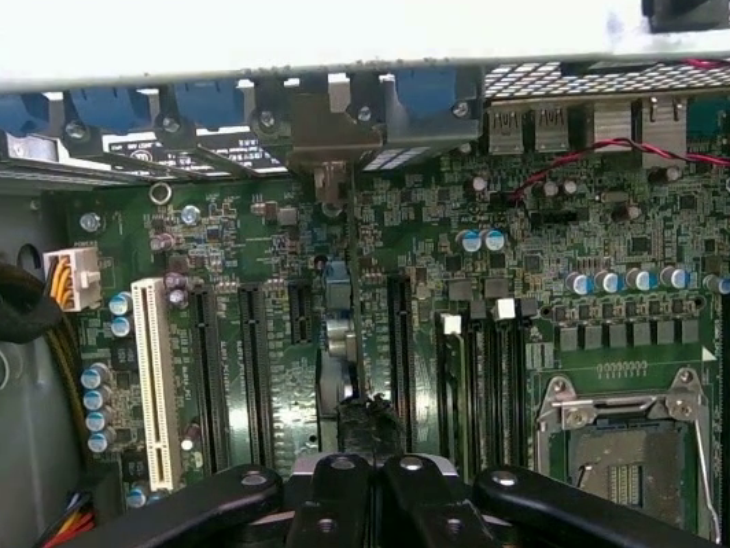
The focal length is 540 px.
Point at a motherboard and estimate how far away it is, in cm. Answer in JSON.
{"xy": [535, 324], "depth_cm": 22.9}
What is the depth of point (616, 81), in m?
0.168
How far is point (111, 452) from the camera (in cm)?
22.8
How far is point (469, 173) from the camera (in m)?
0.223
